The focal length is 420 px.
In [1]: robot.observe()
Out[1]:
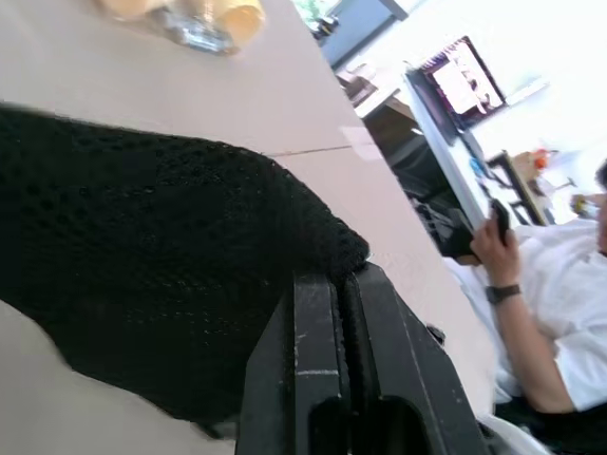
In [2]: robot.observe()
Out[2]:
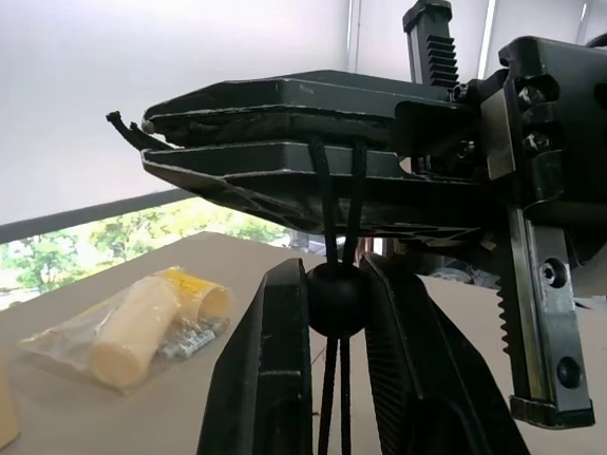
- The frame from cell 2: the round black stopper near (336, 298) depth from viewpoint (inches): 3.3
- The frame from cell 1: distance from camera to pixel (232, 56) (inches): 16.9
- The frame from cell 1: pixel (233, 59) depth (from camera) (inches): 16.8
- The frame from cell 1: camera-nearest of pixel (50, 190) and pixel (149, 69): pixel (50, 190)
